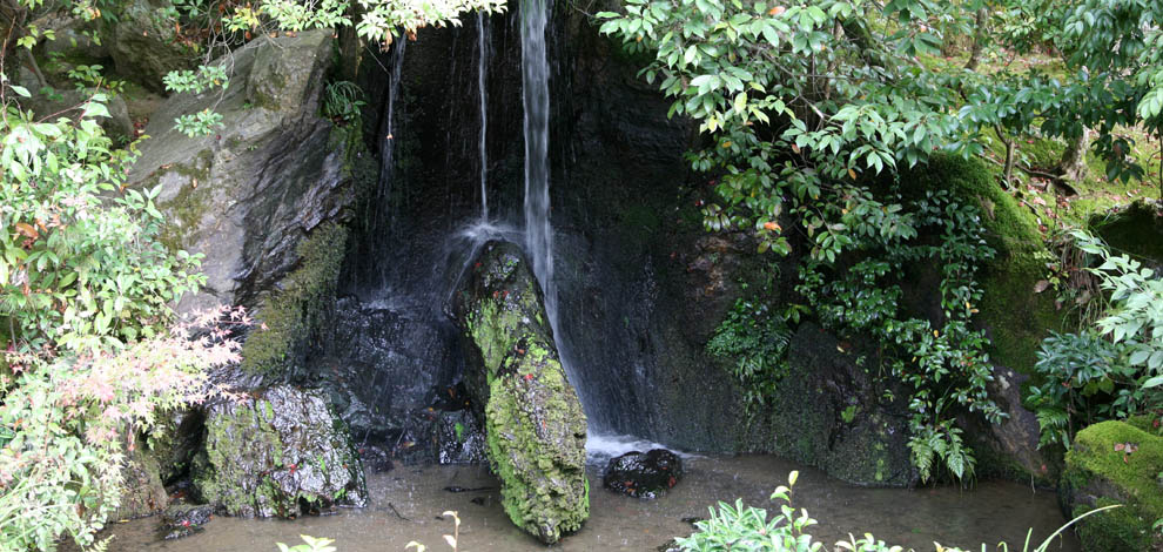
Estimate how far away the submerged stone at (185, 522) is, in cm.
530.5
